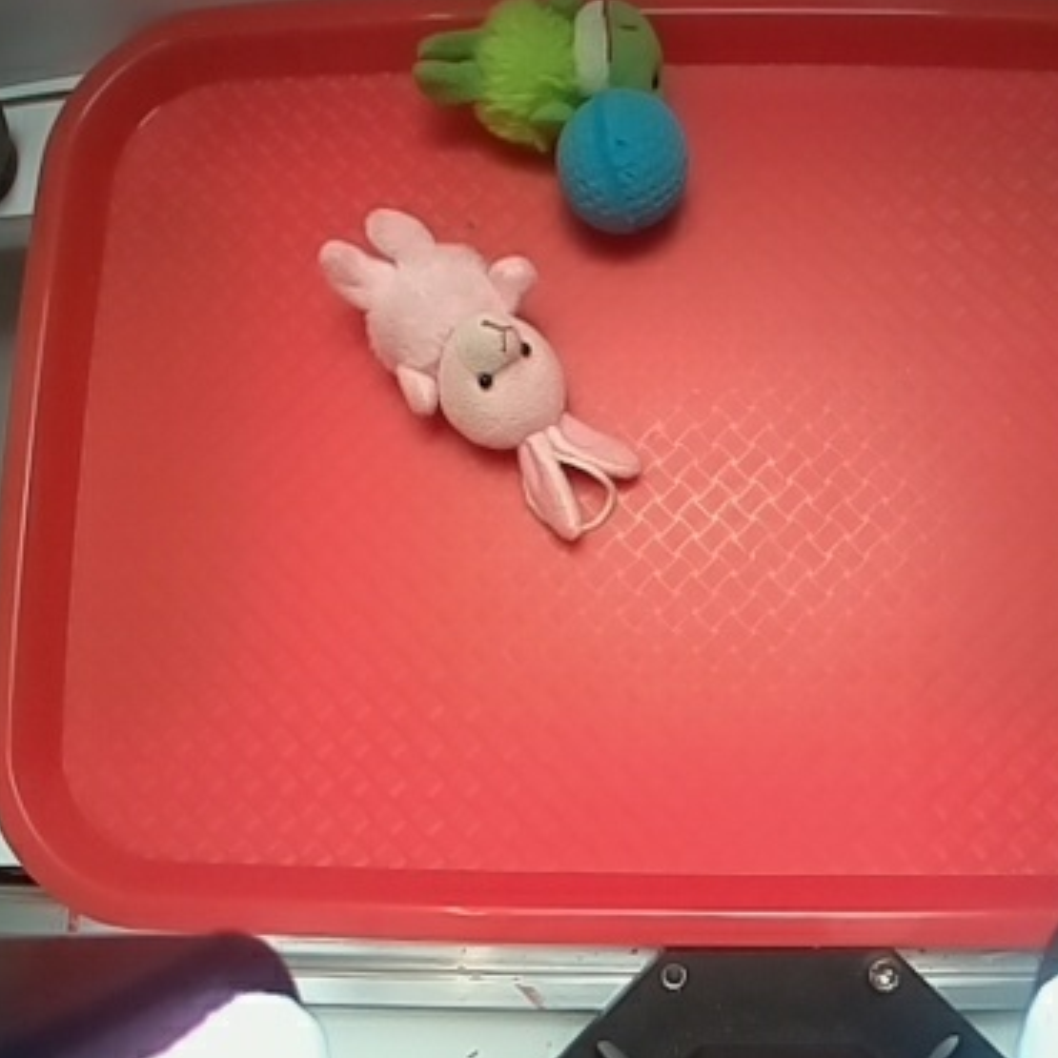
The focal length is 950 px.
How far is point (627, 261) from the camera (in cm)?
32.7
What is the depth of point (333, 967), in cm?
32.0
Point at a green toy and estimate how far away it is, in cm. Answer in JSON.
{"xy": [550, 52], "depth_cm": 31.2}
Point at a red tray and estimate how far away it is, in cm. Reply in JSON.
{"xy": [945, 644], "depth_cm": 31.5}
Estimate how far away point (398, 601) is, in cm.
31.9
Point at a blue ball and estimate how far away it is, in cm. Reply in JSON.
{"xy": [619, 144], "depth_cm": 30.4}
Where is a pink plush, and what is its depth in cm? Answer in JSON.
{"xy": [447, 335], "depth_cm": 30.7}
